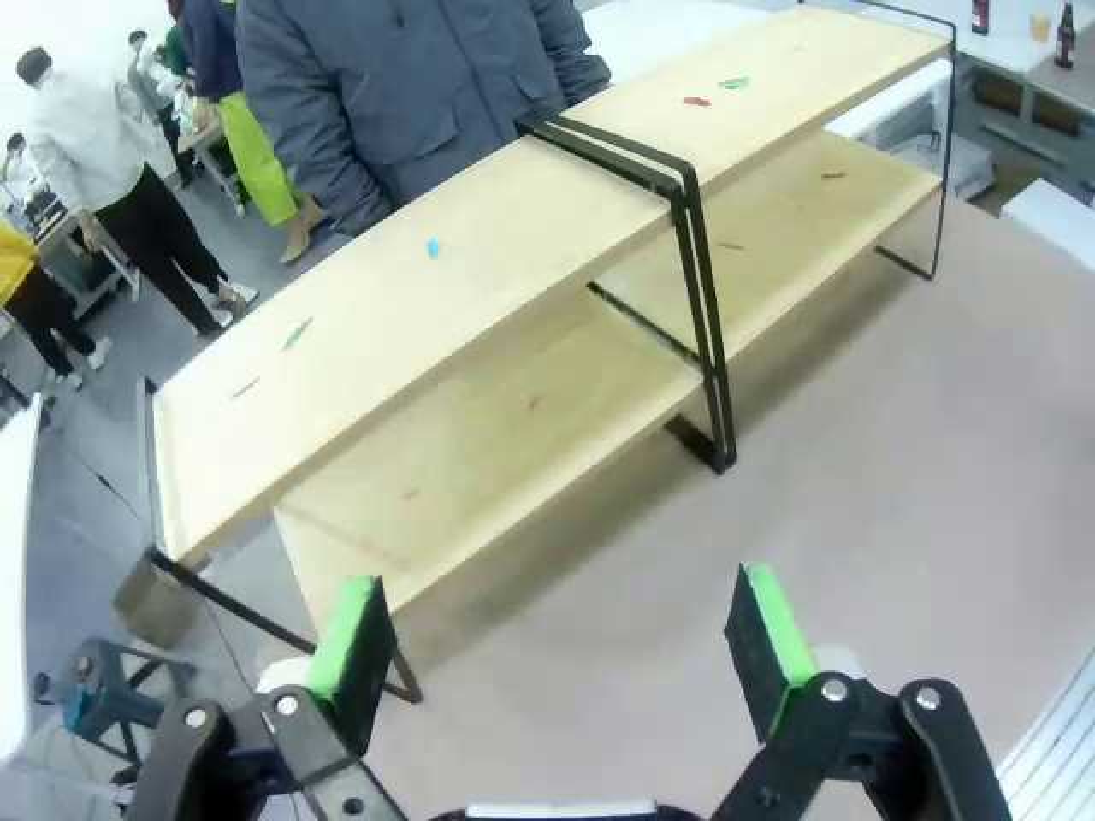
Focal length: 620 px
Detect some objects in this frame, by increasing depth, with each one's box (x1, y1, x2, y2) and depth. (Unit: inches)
- blue clip: [63, 684, 89, 734], 48.3 in
- blue gray metal stool: [34, 638, 197, 765], 49.3 in

